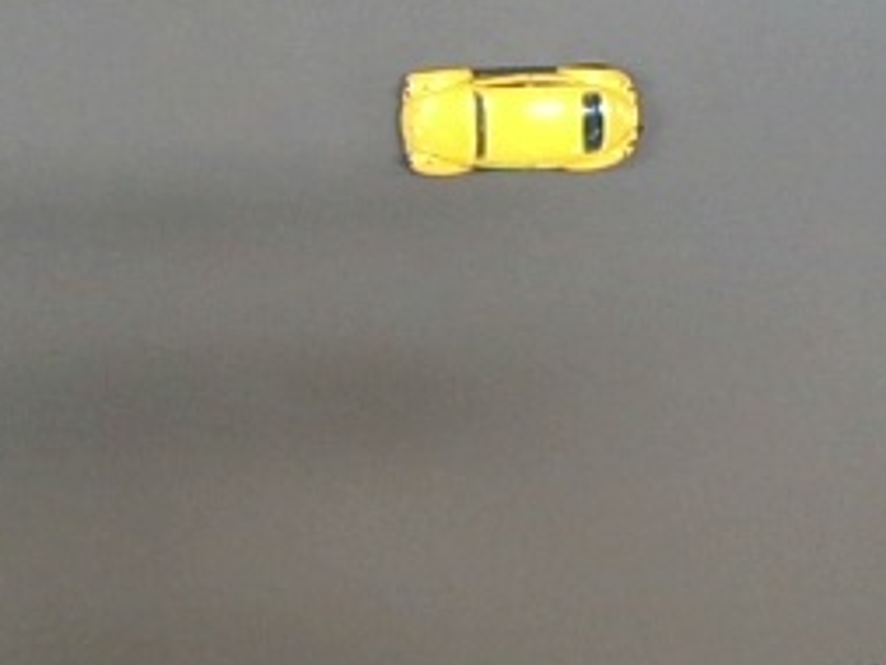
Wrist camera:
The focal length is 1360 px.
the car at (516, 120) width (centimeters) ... 4
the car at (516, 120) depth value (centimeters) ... 58
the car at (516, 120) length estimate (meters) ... 0.10
